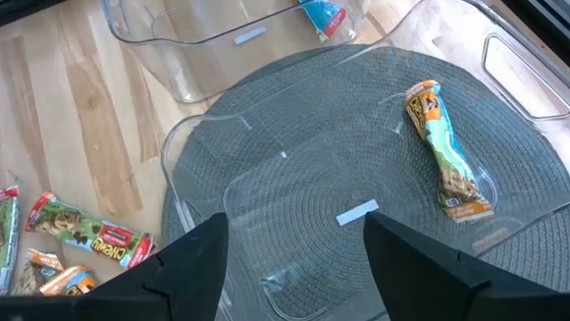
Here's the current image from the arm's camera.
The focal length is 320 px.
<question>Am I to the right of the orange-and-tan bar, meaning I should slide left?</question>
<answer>No.</answer>
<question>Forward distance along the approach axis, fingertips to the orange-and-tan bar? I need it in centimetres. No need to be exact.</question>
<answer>Still 16 cm.</answer>
